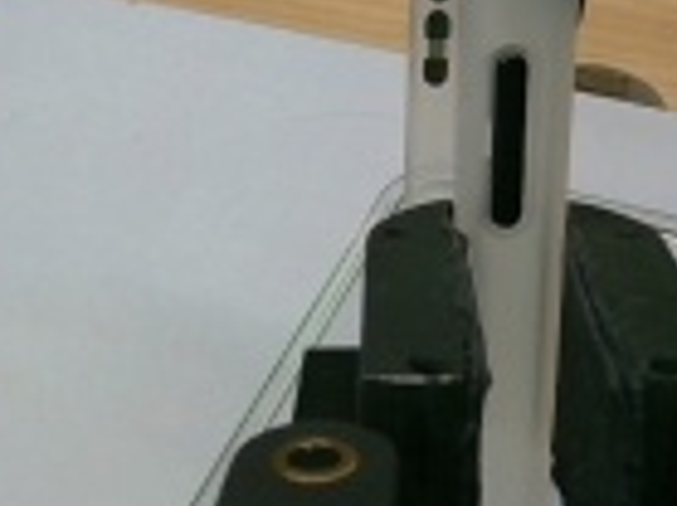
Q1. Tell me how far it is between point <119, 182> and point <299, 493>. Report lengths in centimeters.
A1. 23.1 centimeters

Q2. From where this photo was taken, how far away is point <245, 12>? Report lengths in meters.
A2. 0.373 meters

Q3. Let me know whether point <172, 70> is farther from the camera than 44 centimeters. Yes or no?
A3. no

